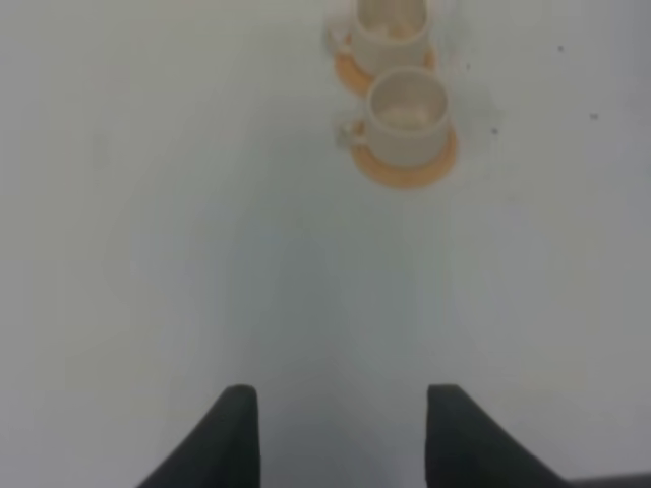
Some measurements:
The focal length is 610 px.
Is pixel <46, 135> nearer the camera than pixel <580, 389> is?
nope
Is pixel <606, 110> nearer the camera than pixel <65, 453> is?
nope
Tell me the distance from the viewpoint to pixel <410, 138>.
around 30.8 centimetres
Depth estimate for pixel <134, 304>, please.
around 30.7 centimetres
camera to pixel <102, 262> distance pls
around 31.9 centimetres
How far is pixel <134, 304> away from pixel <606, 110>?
around 27.8 centimetres
